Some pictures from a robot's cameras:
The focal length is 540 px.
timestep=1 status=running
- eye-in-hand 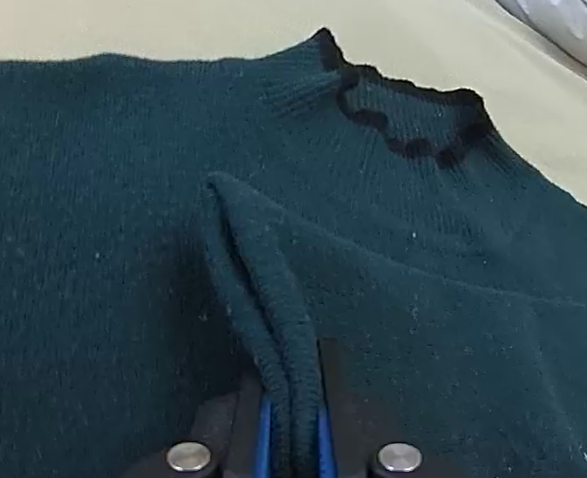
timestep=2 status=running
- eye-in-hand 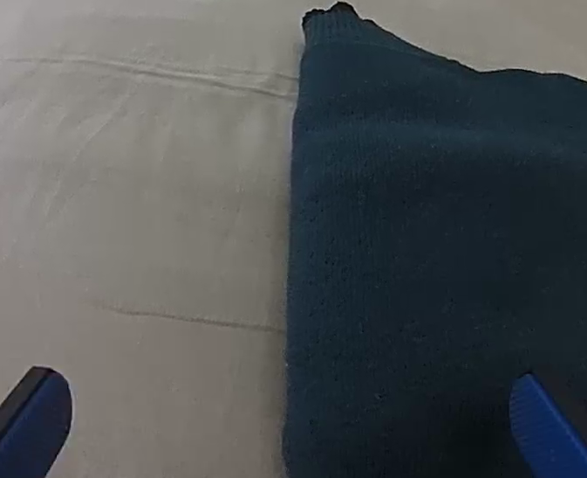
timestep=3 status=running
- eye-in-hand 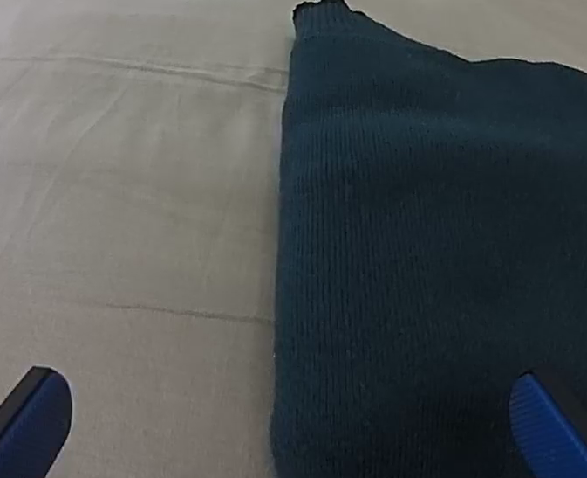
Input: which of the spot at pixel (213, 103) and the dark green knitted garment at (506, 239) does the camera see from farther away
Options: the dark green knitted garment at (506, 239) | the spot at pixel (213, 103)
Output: the spot at pixel (213, 103)
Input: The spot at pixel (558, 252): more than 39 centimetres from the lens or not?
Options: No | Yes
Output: No
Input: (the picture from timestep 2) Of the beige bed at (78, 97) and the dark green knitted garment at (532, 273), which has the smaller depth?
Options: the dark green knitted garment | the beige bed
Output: the dark green knitted garment
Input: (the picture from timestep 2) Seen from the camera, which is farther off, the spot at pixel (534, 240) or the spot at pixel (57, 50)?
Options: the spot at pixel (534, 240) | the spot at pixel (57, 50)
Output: the spot at pixel (57, 50)
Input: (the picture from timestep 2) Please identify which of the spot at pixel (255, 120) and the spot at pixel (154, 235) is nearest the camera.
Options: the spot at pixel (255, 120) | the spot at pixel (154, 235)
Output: the spot at pixel (154, 235)
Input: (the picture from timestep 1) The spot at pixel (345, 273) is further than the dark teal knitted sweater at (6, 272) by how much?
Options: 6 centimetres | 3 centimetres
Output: 6 centimetres
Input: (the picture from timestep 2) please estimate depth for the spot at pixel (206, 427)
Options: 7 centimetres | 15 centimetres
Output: 15 centimetres
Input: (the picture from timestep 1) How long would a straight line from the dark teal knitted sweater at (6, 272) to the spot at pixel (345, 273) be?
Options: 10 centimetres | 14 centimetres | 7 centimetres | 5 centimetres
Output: 10 centimetres
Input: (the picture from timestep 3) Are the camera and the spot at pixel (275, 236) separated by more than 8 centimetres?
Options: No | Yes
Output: Yes
